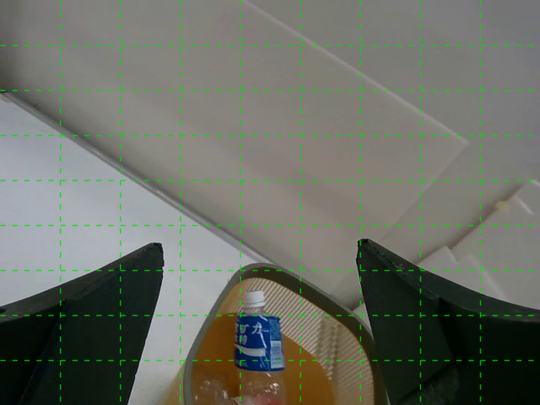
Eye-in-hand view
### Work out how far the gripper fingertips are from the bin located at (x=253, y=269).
0.304 metres

